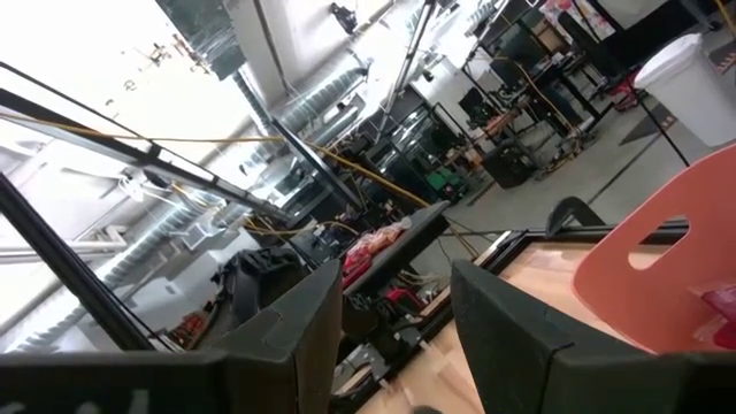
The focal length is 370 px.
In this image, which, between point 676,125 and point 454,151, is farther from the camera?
point 454,151

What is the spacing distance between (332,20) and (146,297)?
3.759 meters

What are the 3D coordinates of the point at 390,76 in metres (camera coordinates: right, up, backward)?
(0.327, 1.762, -4.961)

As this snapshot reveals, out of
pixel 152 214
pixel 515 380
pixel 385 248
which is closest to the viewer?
pixel 515 380

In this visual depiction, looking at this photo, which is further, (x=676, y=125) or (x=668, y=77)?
(x=676, y=125)

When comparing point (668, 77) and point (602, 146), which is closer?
point (668, 77)

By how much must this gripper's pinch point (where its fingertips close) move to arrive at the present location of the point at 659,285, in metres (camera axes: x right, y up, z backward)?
(0.232, -0.045, -0.196)

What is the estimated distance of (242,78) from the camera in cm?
356.8

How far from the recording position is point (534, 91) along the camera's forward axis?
12.938ft

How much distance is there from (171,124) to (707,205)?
12.749 ft

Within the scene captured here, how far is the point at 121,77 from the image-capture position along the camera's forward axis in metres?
2.789

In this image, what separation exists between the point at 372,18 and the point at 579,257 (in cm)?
474.3

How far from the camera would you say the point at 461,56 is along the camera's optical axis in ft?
15.860

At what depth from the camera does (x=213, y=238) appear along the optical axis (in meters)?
4.469

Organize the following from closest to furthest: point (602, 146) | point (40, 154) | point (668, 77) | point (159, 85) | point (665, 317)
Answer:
point (665, 317)
point (668, 77)
point (40, 154)
point (159, 85)
point (602, 146)

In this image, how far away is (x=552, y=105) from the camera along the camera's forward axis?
3.927m

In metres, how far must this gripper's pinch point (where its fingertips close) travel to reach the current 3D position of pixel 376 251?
1.076

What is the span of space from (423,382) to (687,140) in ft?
9.881

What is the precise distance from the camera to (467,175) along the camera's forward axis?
5118mm

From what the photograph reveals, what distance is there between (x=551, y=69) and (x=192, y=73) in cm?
352.3

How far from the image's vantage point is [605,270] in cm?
31.0

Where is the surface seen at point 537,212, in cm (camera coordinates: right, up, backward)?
(154.8, -2.9, -335.5)

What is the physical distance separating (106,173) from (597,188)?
408.0 cm

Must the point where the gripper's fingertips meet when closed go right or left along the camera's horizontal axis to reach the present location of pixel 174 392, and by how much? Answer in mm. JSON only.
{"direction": "left", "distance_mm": 29}

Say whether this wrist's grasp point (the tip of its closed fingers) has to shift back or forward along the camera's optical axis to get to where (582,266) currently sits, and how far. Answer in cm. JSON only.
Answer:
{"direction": "forward", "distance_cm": 20.0}

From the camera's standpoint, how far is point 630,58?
3468mm

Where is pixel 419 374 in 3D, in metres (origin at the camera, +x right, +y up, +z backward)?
(0.094, -0.292, -0.657)
